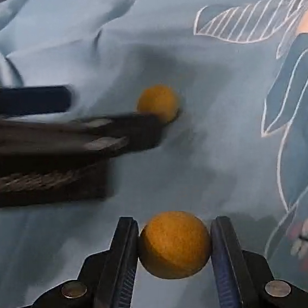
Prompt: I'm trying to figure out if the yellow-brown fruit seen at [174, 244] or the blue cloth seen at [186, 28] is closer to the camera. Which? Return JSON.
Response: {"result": "yellow-brown fruit"}

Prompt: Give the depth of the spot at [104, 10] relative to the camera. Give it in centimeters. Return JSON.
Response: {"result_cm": 29.4}

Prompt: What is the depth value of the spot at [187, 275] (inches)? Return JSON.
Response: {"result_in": 4.4}

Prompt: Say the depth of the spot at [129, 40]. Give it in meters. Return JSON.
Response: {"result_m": 0.256}

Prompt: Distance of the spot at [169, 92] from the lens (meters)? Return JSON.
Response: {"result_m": 0.207}

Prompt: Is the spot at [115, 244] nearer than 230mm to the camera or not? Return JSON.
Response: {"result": true}

